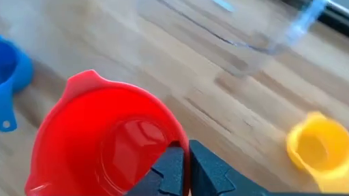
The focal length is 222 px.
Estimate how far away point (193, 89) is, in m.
0.343
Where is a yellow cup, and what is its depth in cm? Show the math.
Position in the image: (320, 149)
Edges: (308, 173), (348, 133)
Span in pixels = √((348 − 308)² + (173 − 133)²) = 57 px
Actual span ≈ 7.4 cm
Depth = focal length × actual span ÷ span in pixels = 222 × 7.4 ÷ 57 = 28.8 cm
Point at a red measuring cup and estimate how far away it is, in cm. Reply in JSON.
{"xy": [106, 145], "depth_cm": 14.3}
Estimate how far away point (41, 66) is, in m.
0.368
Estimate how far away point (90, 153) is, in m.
0.138
